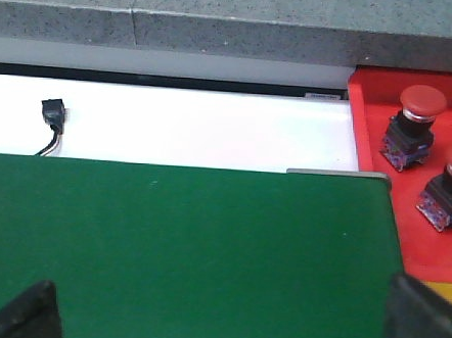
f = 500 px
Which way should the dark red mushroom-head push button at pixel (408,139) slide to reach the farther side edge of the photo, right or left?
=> Left
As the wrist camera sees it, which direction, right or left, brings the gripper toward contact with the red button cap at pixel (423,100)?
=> Right
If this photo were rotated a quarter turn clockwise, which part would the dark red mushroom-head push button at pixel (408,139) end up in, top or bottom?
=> Bottom
